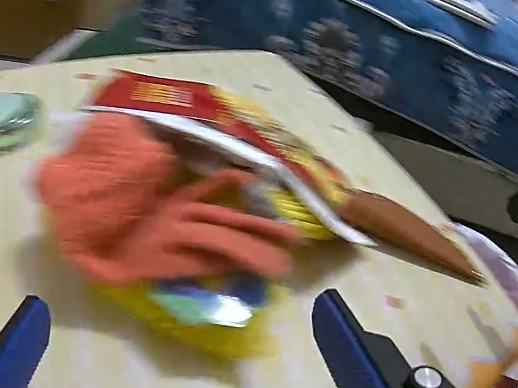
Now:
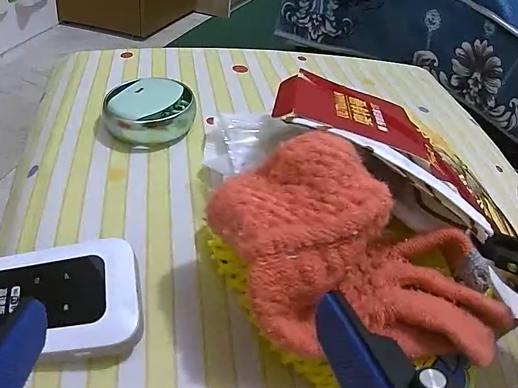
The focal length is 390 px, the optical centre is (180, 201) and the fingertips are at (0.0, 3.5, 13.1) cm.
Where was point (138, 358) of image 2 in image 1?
out of view
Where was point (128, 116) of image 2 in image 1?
out of view
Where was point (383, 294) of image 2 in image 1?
[170, 228]
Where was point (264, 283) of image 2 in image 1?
[61, 229]
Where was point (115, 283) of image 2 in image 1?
out of view
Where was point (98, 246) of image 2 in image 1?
out of view
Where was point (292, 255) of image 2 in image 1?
[78, 203]
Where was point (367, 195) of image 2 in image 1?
[144, 153]
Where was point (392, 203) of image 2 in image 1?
[174, 158]
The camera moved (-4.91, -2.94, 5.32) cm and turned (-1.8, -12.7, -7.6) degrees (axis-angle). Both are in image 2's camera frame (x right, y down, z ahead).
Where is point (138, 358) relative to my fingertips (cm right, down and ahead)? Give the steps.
Match in image 1: out of view, so can't triangulate
Depth by eye: about 17.1 cm
Right of the camera: about -1.9 cm
Down from the camera: about 7.3 cm
From the fingertips = (right, down, depth) - fingertips = (-1.9, 7.3, 17.1) - (0.0, 3.5, 13.1) = (-1.9, 3.8, 4.0) cm
Between the fingers? no
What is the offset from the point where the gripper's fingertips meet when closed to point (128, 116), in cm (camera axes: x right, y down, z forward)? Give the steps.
Match in image 1: out of view, so can't triangulate
Depth by eye: about 26.3 cm
Right of the camera: about -3.6 cm
Down from the camera: about -5.9 cm
From the fingertips = (right, down, depth) - fingertips = (-3.6, -5.9, 26.3) - (0.0, 3.5, 13.1) = (-3.6, -9.4, 13.2) cm
Between the fingers? no
